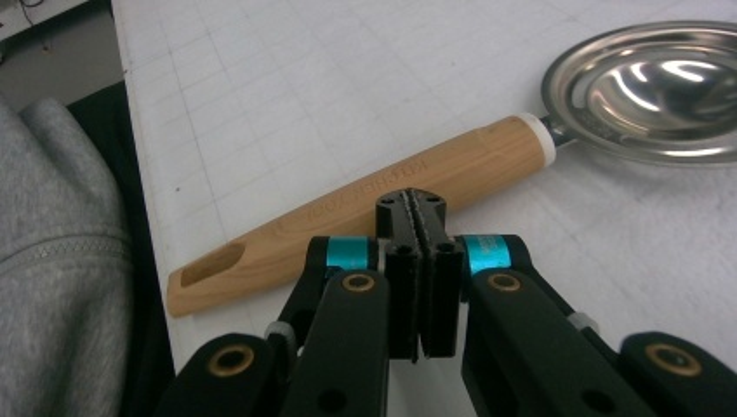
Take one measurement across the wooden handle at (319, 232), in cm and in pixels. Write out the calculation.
True span: about 12.8 cm
Endpoints: (165, 299), (546, 134)
Span in pixels = sqrt((546 - 165)^2 + (299 - 134)^2) = 415 px
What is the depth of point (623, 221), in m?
0.107
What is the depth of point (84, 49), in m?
1.539
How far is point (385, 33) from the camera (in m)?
0.176
